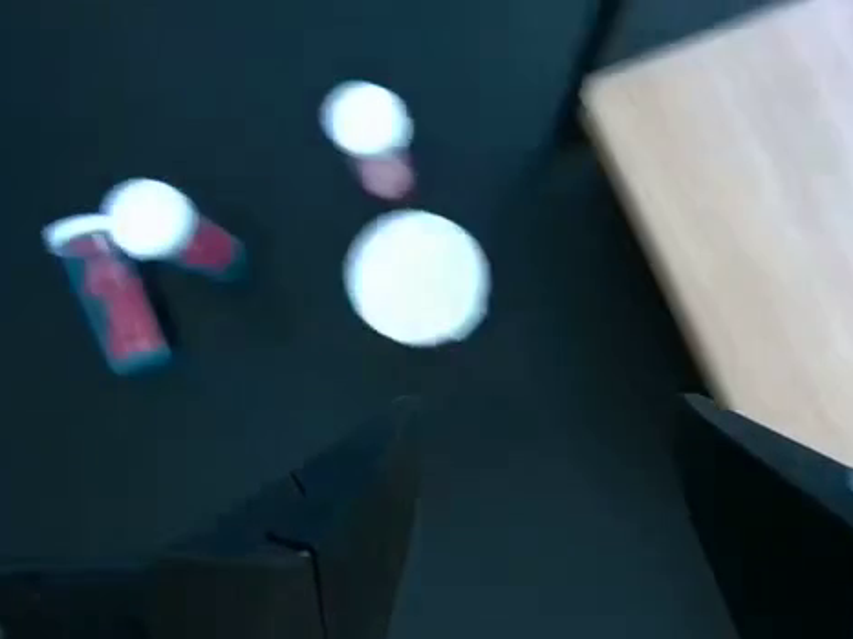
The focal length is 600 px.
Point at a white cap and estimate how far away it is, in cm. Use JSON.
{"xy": [418, 264], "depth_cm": 20.4}
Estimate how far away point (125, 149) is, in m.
0.27
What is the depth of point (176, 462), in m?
0.25
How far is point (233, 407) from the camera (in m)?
0.26
